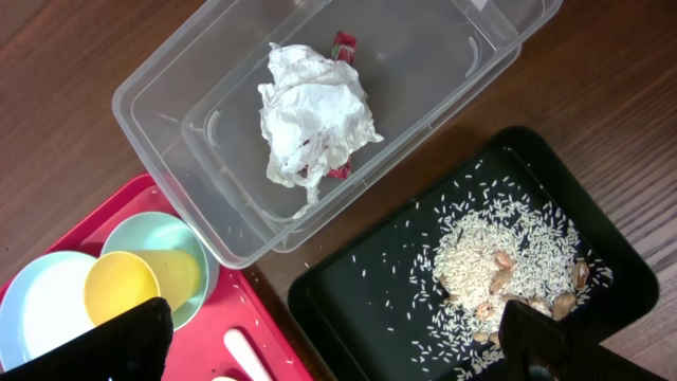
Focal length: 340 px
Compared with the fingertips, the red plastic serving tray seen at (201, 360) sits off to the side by 14.7 cm to the left.
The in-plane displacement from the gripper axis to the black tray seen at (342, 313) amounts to 0.6 cm to the right and 19.0 cm down.
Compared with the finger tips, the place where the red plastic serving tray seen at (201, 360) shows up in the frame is lower.
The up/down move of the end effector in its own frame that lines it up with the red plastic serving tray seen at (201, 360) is 25.2 cm down.
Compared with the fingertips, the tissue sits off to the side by 2.0 cm to the left.
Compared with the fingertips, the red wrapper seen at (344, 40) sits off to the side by 0.6 cm to the right.
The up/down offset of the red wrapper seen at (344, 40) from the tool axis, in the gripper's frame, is 6.5 cm up.
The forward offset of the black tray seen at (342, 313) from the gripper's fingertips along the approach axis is 19.5 cm.
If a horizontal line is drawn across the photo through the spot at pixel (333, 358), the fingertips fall above it.
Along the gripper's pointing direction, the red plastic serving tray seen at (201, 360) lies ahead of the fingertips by 18.7 cm.
